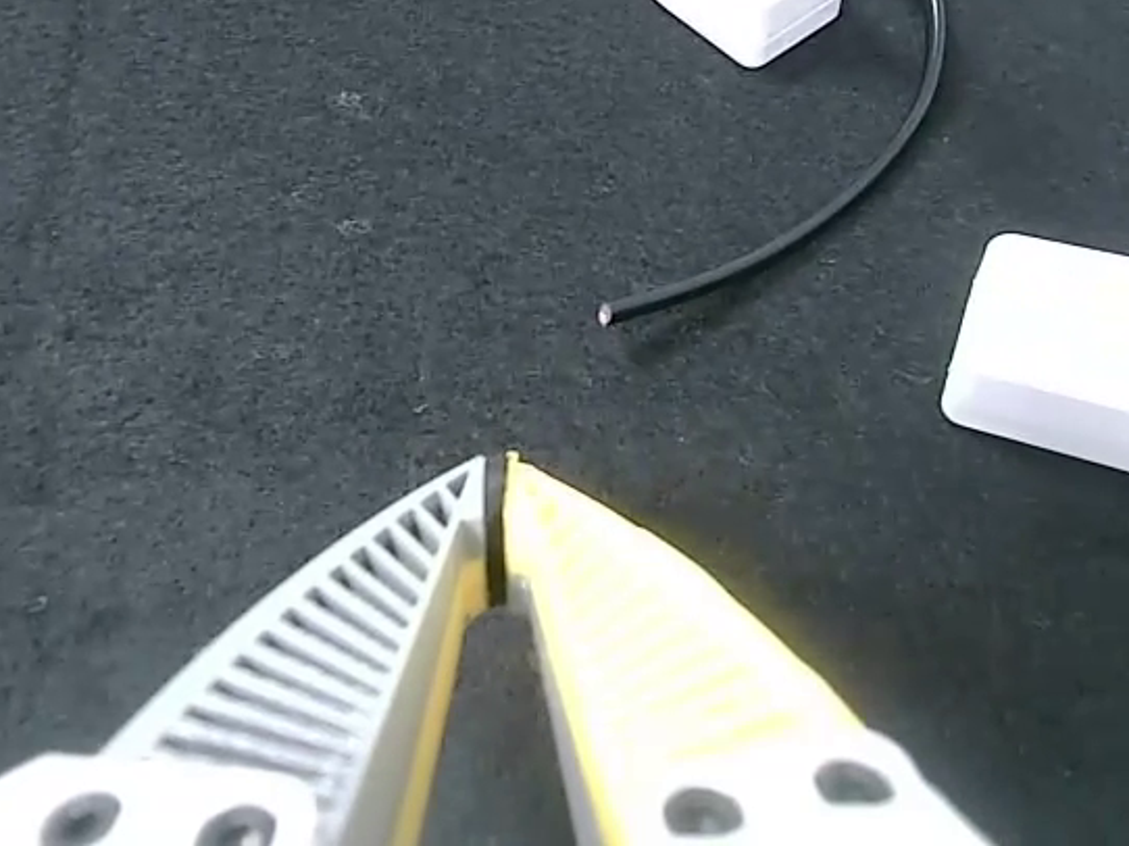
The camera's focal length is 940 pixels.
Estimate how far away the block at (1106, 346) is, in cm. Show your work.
Physical size ≈ 3.2 cm
Edge pixels: (1083, 459), (1126, 257)
Apparent size = sqrt((1126 - 1083)^2 + (459 - 257)^2) = 207 px
Distance from the camera = focal length * physical size / apparent size = 940 * 3.2 / 207 = 14.5 cm
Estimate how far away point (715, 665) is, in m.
0.09
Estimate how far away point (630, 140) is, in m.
0.20
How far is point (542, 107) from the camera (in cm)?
21.0
